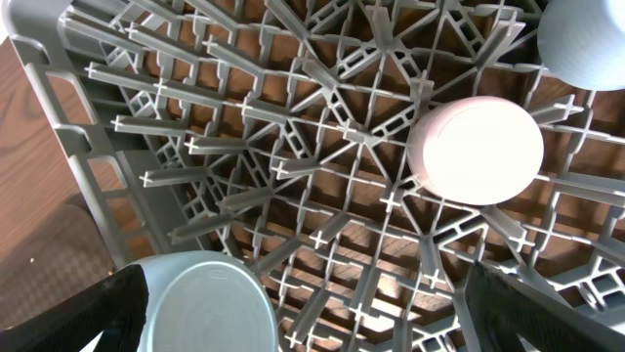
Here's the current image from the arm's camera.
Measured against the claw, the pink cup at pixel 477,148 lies right.
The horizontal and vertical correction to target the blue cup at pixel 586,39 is 0.139 m right and 0.067 m up.
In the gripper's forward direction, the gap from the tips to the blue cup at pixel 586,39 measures 0.102 m.
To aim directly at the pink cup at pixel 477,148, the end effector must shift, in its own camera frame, up.
